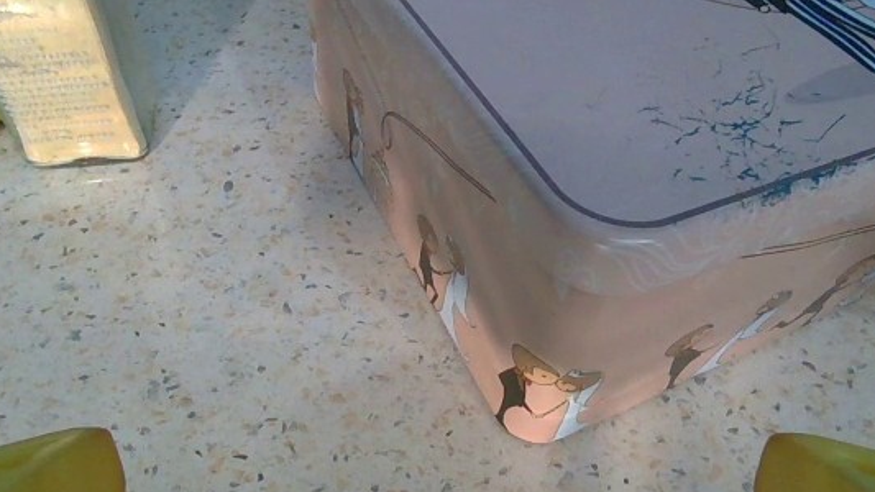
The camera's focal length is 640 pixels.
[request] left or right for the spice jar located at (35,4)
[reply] My answer: left.
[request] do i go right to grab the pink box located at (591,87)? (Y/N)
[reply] Y
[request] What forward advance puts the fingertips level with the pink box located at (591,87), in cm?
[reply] Estimated 6.5 centimeters.
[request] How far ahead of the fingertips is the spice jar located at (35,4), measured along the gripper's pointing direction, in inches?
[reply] 4.7 inches more.
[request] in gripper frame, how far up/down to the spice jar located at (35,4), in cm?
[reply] You'd move 4.9 centimeters up.
